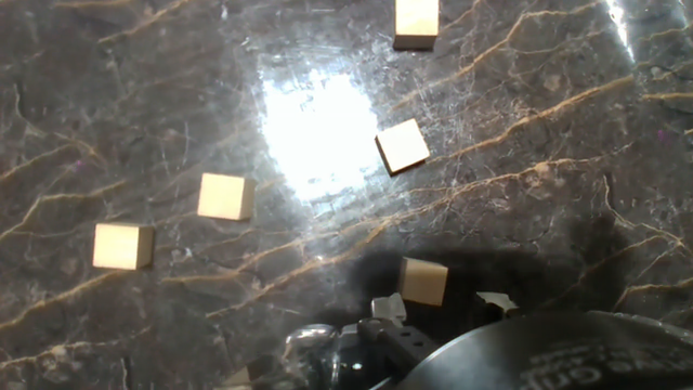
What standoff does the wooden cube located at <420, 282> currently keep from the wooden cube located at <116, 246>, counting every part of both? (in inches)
4.7 inches
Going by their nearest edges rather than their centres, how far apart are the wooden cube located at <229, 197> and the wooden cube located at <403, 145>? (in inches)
2.4 inches
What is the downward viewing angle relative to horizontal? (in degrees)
90 degrees
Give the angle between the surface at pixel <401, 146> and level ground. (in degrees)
2 degrees
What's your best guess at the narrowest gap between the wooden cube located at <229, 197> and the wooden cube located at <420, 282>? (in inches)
3.0 inches
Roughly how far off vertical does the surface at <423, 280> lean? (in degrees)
83 degrees
